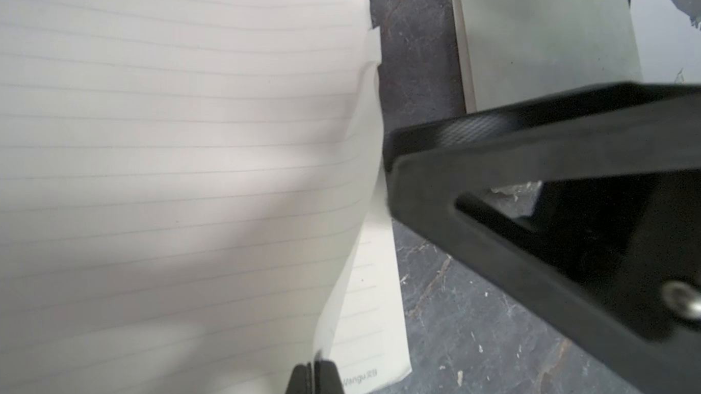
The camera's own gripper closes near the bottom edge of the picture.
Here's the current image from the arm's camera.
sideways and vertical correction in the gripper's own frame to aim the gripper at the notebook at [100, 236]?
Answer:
6.2 centimeters to the left, 3.1 centimeters up
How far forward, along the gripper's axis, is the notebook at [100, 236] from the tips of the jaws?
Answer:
2.4 centimeters
